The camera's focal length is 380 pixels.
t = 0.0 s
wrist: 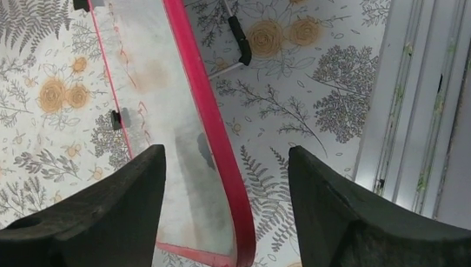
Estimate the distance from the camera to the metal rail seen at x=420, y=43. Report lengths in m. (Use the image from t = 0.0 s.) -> 0.348
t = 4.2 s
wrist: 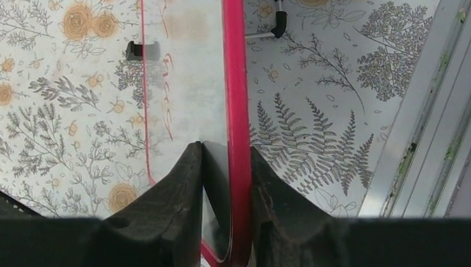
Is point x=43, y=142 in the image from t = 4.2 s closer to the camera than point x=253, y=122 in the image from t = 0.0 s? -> no
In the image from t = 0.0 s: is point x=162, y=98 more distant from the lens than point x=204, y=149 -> yes
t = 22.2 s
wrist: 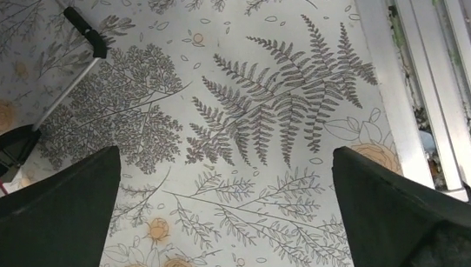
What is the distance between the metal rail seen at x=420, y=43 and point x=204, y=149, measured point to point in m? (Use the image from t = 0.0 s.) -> 0.307
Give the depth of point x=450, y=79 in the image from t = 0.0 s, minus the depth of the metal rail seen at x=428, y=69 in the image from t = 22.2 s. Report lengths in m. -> 0.082
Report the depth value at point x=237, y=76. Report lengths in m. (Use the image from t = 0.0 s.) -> 0.385
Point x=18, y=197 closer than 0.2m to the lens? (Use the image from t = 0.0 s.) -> no
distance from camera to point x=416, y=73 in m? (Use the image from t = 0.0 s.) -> 0.350
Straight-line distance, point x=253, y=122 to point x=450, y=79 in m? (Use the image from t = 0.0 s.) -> 0.193
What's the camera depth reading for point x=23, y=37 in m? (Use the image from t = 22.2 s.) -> 0.332
